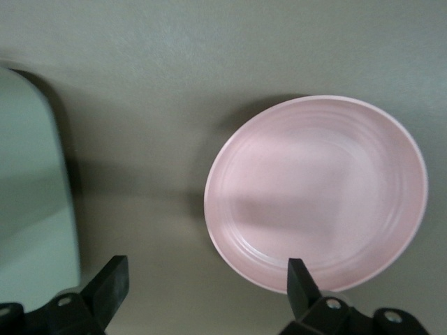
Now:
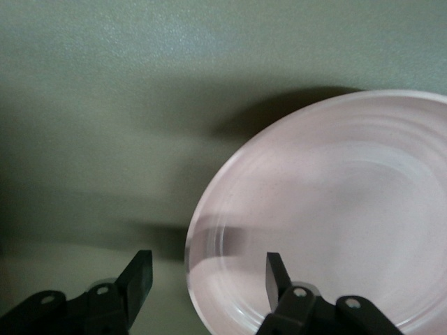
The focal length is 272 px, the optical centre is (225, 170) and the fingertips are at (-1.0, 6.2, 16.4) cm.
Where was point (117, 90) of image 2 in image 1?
[163, 99]
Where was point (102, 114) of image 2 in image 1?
[152, 114]
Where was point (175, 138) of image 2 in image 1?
[197, 128]
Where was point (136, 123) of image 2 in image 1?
[173, 119]
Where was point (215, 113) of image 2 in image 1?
[221, 111]
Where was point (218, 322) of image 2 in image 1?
[236, 262]
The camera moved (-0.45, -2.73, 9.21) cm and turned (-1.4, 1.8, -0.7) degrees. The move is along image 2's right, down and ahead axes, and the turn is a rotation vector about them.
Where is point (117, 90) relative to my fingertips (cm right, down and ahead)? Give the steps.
In image 1: (163, 99)
Lens distortion: small
With the camera's turn undone = (163, 99) rotated by (1.4, -1.8, 0.7) degrees = (154, 90)
Shift in x = 154 − 117 = 37 px
Pixels from centre = 154 − 225 = -71 px
Depth = (focal length × move right − pixels from centre × move ahead) ÷ shift = (272 × (-0.45) − (-71) × 9.21) ÷ 37 = (-122.4 − (-653.91)) ÷ 37 = 531.51 ÷ 37 = 14.4 cm
Right of the camera = (x − centre x) × depth ÷ focal length = (117 − 225) × 14.4 ÷ 272 = -5.7 cm
Down from the camera = (y − centre y) × depth ÷ focal length = (90 − 170) × 14.4 ÷ 272 = -4.2 cm
From the fingertips = (right, down, depth) − fingertips = (-5.7, -4.2, 14.4) − (-1.0, 6.2, 16.4) = (-4.7, -10.4, -2.0) cm
Between the fingers? no
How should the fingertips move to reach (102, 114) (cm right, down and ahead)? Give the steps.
In image 1: (152, 114)
Lens distortion: small
With the camera's turn undone = (152, 114) rotated by (1.4, -1.8, 0.7) degrees = (143, 106)
Shift in x = 143 − 102 = 41 px
Pixels from centre = 143 − 225 = -82 px
Depth = (focal length × move right − pixels from centre × move ahead) ÷ shift = (272 × (-0.45) − (-82) × 9.21) ÷ 41 = (-122.4 − (-755.22)) ÷ 41 = 632.82 ÷ 41 = 15.4 cm
Right of the camera = (x − centre x) × depth ÷ focal length = (102 − 225) × 15.4 ÷ 272 = -7.0 cm
Down from the camera = (y − centre y) × depth ÷ focal length = (114 − 170) × 15.4 ÷ 272 = -3.2 cm
From the fingertips = (right, down, depth) − fingertips = (-7.0, -3.2, 15.4) − (-1.0, 6.2, 16.4) = (-6.0, -9.4, -1.0) cm
Between the fingers? no
